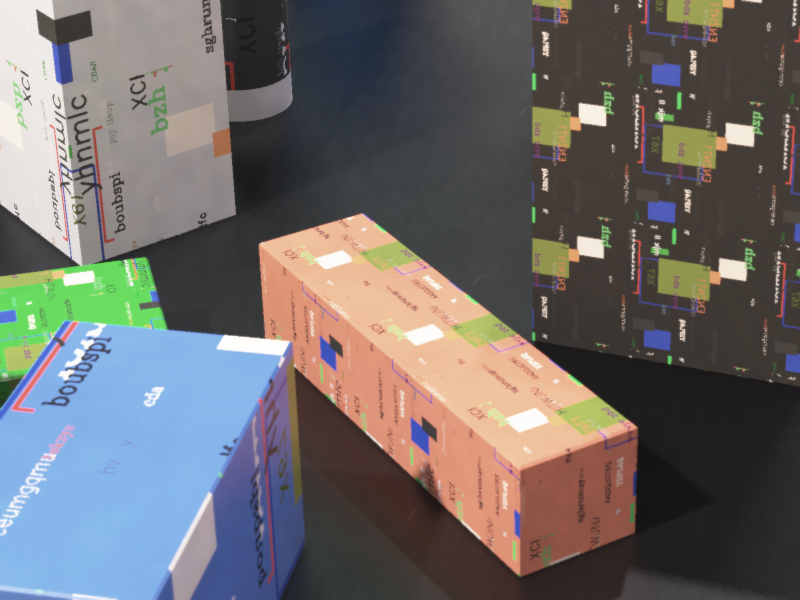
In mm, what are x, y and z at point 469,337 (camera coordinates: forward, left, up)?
(718, -23, -12)

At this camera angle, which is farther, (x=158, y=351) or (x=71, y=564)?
(x=158, y=351)

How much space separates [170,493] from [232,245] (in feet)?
0.95

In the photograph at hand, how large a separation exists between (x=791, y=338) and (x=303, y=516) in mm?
186

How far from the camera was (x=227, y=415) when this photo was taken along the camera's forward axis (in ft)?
2.03

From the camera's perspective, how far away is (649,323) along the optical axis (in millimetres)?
772

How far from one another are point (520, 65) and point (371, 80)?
0.07m

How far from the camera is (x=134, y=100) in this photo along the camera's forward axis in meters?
0.84

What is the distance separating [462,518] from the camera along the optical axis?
69.5 cm

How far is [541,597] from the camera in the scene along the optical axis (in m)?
0.66

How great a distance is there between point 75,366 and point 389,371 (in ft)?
0.38

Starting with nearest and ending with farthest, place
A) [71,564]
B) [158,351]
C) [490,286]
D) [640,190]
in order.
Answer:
[71,564], [158,351], [640,190], [490,286]

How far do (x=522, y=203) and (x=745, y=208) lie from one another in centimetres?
16.8

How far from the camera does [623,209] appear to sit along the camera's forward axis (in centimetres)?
75.4

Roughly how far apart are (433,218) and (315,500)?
7.88 inches

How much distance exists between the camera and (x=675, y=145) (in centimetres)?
73.5

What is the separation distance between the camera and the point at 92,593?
1.796 feet

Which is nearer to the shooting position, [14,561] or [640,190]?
[14,561]

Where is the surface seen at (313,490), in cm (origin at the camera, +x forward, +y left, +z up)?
(71.6, 2.8, -6.2)

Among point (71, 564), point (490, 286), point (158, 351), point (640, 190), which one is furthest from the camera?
point (490, 286)

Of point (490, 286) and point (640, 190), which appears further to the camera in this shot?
point (490, 286)

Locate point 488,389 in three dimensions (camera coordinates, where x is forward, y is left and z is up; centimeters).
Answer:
(69.0, -2.8, -2.8)

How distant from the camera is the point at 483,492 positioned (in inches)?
26.64
